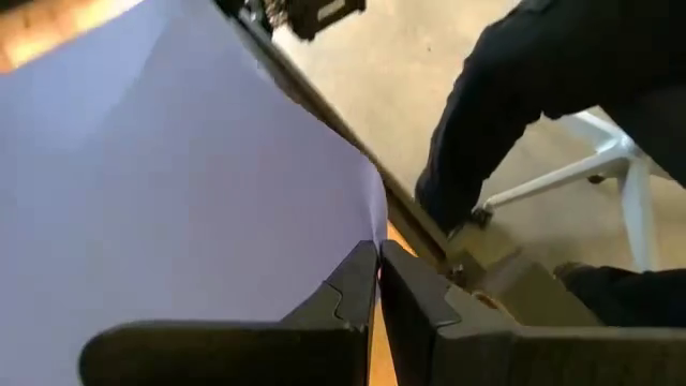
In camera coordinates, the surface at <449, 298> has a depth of 2.7 in.
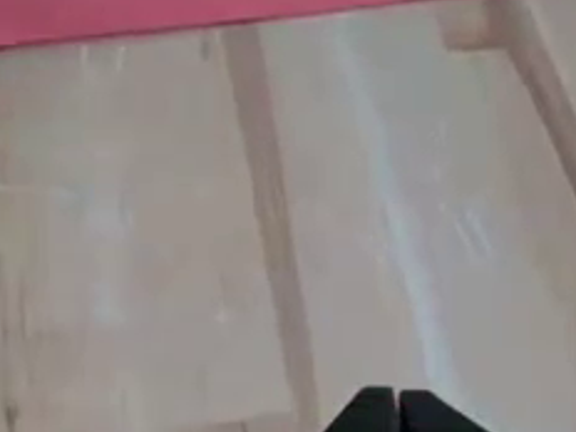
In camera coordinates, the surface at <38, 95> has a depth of 11.4 in.
